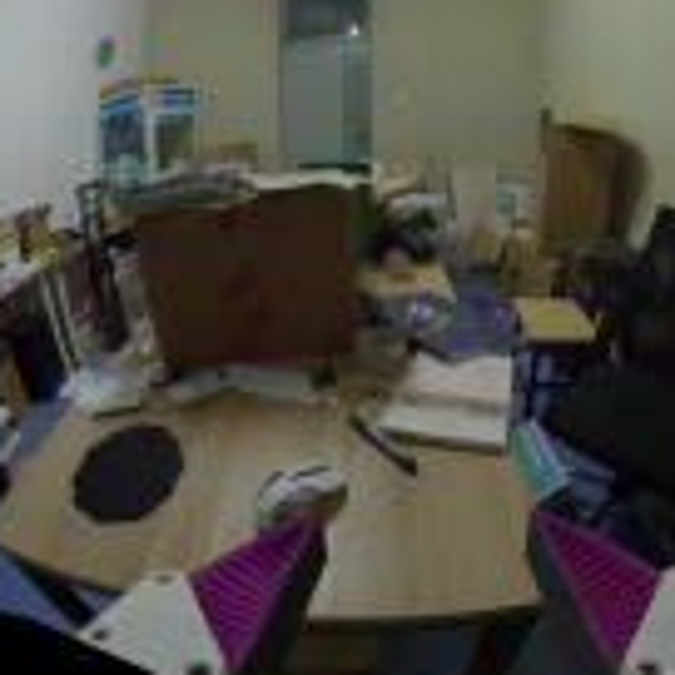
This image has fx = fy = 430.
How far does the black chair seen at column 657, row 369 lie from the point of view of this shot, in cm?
113.4cm
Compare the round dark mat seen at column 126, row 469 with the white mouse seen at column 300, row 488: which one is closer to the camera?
the white mouse
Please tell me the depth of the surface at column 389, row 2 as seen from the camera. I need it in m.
3.063m
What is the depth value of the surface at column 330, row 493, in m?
0.513m
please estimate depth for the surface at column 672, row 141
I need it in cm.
138.3cm
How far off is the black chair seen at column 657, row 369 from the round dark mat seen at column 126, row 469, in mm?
1472mm
